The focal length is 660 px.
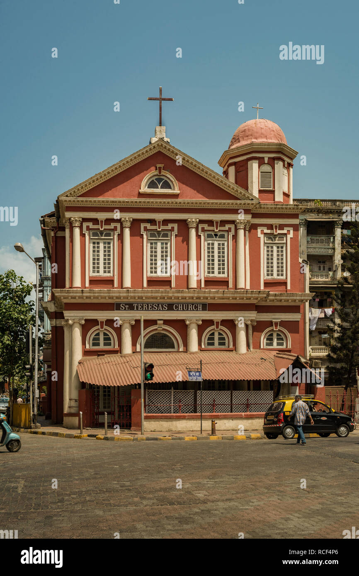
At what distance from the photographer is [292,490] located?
13688mm

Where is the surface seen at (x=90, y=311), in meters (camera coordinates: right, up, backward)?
(-4.69, -1.23, -34.44)

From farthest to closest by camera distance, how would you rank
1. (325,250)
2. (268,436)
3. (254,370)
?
(325,250) → (254,370) → (268,436)

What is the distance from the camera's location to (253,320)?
36281 millimetres

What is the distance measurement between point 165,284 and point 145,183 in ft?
18.4

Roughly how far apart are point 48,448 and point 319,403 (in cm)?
1352

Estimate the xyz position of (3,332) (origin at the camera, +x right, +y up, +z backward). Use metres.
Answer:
(-13.13, -3.36, -48.91)

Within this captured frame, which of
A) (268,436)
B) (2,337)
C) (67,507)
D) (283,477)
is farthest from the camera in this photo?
(2,337)

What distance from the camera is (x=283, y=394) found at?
36.2 meters

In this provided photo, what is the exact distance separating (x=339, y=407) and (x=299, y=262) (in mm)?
8566

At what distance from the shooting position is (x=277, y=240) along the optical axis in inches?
1490

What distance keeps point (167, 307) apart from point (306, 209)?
32088mm

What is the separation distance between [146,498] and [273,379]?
68.0 feet

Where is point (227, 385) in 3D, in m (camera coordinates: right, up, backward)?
(2.61, -5.30, -35.75)

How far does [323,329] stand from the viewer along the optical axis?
63.0m

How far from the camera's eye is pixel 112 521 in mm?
10594

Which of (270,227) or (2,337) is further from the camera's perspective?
(2,337)

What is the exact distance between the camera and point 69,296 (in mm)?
34094

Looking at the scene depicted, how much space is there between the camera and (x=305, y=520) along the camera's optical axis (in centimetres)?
1071

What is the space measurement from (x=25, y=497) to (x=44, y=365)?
64179 millimetres

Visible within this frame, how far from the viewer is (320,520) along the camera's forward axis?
10742 millimetres

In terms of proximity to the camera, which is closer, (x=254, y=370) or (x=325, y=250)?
(x=254, y=370)

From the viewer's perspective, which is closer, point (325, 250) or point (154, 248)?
point (154, 248)
